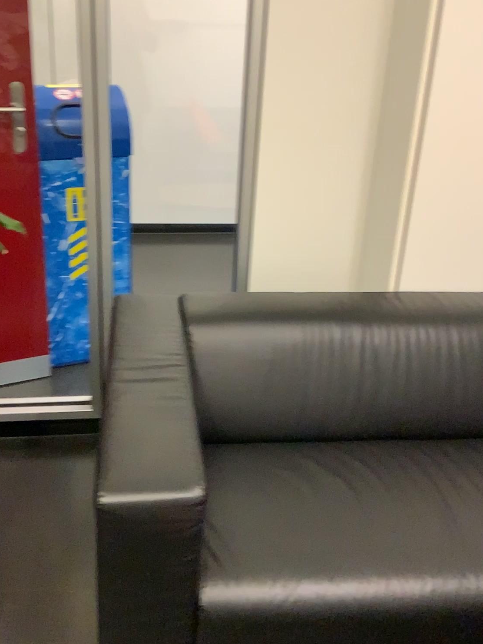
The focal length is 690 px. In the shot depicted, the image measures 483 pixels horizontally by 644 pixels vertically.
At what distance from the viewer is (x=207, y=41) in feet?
12.9

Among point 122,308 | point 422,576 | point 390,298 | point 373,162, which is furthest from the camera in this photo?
point 373,162

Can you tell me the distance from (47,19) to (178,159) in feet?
3.53

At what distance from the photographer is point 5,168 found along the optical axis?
7.74 ft

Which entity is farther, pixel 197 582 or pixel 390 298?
pixel 390 298

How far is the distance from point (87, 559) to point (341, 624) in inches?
31.8

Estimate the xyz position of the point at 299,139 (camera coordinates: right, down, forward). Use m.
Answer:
(0.17, -0.54, 2.03)

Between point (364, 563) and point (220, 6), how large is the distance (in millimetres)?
3389

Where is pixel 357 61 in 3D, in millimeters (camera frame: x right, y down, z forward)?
(337, -756, 1990)

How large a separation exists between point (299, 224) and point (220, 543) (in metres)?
1.09

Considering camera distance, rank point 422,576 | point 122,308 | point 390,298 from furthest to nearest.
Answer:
1. point 390,298
2. point 122,308
3. point 422,576

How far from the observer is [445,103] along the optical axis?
1811mm

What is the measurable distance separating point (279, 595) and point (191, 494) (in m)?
0.28

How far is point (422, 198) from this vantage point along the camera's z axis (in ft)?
6.29

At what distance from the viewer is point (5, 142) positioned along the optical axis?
7.21 ft

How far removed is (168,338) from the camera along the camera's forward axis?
1683 mm

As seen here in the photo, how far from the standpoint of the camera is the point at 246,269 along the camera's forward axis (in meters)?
2.19

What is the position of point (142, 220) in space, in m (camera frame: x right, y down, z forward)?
(-0.62, -0.63, 4.31)

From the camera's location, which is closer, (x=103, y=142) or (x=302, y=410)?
(x=302, y=410)

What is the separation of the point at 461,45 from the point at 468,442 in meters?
1.01

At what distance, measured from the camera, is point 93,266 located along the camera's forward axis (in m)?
2.12

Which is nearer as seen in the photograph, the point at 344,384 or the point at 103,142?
the point at 344,384

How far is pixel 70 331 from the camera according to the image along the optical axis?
2673 millimetres
